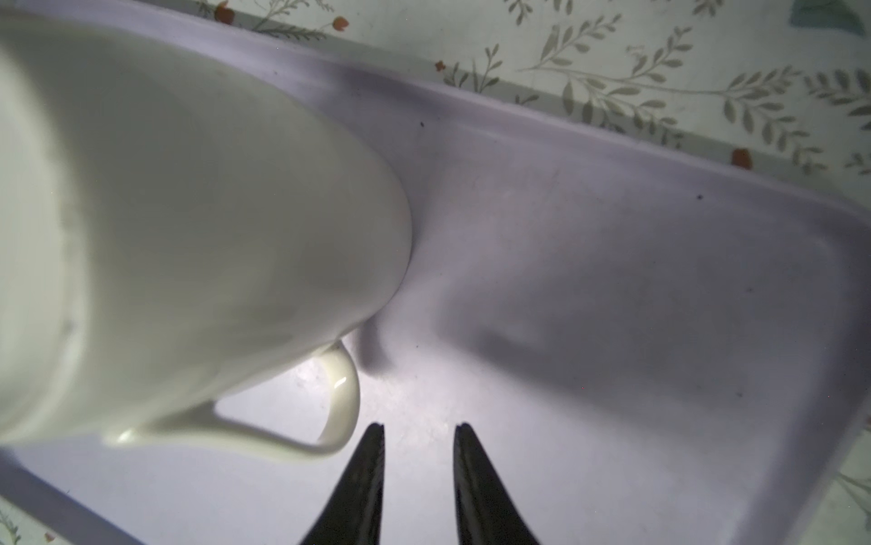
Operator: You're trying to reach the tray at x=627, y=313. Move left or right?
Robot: right
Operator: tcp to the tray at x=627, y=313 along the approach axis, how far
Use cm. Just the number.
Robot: 3.4
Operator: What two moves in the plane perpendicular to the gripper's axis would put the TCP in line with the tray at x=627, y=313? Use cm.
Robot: 8.1 right / 2.0 up
